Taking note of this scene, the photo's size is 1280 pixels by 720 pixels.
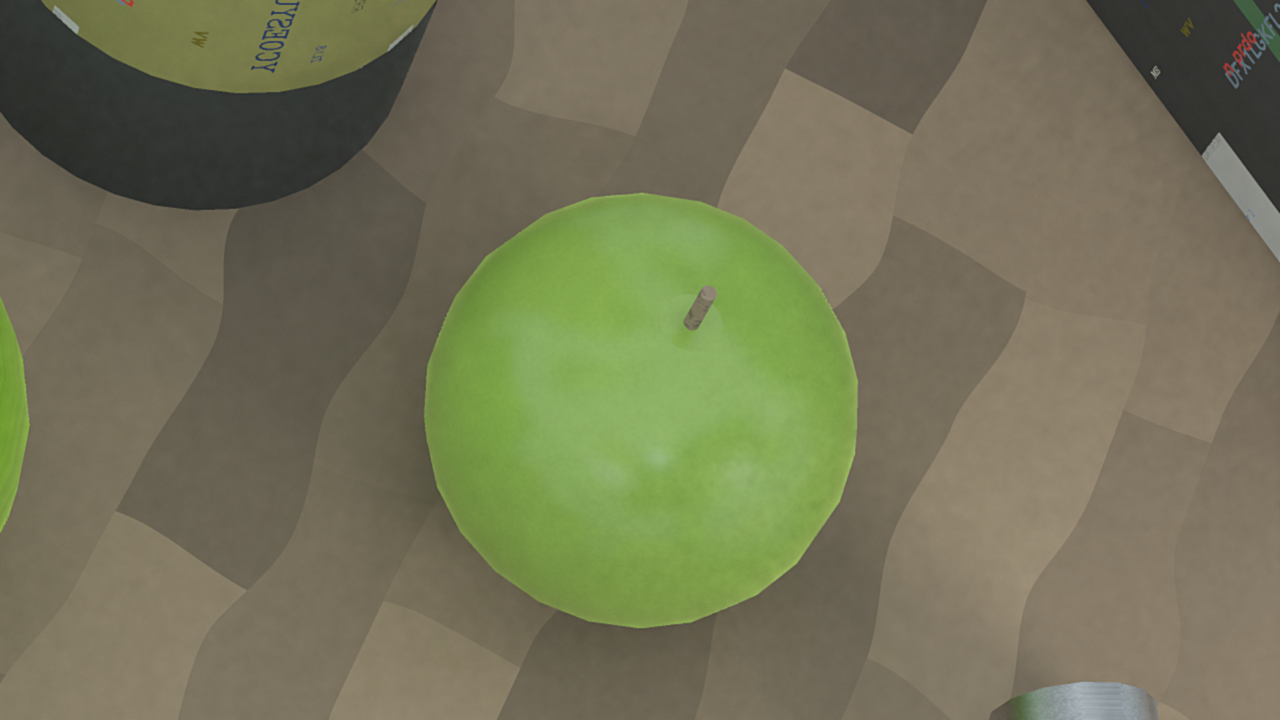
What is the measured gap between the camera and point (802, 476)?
736mm

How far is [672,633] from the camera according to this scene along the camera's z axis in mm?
776

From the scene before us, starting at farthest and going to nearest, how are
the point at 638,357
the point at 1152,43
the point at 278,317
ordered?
the point at 1152,43, the point at 278,317, the point at 638,357

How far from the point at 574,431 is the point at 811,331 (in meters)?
0.042

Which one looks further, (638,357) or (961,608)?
(961,608)

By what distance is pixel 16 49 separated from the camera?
76.9 cm

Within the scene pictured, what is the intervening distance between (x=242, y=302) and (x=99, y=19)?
0.199 feet

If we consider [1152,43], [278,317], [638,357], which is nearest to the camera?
[638,357]

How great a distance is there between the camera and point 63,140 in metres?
0.778

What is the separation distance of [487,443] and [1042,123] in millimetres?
147

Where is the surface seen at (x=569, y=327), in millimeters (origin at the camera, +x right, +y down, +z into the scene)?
(-11, -5, 729)

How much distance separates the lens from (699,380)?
72.7cm

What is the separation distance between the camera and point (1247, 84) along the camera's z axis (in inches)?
32.21

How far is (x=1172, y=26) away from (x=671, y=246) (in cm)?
13.2

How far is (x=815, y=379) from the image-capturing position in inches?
29.03

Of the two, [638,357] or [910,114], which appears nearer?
[638,357]

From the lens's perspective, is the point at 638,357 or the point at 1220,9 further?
the point at 1220,9

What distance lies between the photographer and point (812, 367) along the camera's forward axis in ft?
2.420

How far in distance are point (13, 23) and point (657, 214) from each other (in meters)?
0.108

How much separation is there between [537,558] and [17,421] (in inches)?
3.28

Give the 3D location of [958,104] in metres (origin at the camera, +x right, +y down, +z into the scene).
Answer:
(0.054, -0.044, 0.833)

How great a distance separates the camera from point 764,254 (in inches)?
29.29

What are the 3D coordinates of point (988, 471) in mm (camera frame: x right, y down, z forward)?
(57, 18, 803)
